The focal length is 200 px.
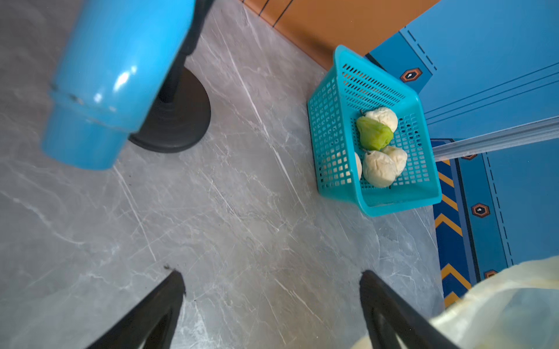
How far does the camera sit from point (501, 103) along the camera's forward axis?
21.28 inches

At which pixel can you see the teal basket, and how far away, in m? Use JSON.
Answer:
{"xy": [393, 208], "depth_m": 0.332}

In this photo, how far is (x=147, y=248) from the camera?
214 mm

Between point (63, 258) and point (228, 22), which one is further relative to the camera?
point (228, 22)

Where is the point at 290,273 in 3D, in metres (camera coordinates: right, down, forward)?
(0.025, 0.151, 0.310)

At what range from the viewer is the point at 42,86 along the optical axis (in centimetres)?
19.2

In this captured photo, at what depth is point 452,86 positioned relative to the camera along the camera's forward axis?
0.515 meters

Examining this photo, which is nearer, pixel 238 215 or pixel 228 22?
pixel 238 215

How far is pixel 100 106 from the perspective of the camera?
77mm

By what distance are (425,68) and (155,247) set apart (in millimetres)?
644

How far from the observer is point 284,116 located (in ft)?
1.214

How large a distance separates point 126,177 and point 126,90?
6.83 inches

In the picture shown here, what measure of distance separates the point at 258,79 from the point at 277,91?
0.042 metres

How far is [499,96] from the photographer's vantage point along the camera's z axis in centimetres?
52.3

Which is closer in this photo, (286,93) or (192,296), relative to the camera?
(192,296)

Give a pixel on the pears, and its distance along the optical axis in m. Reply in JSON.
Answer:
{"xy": [378, 169], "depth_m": 0.433}

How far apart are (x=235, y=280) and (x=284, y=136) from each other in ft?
0.757

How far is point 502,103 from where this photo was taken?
0.540 meters

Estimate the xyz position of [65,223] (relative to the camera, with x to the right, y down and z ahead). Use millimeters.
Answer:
(-195, 45, 183)
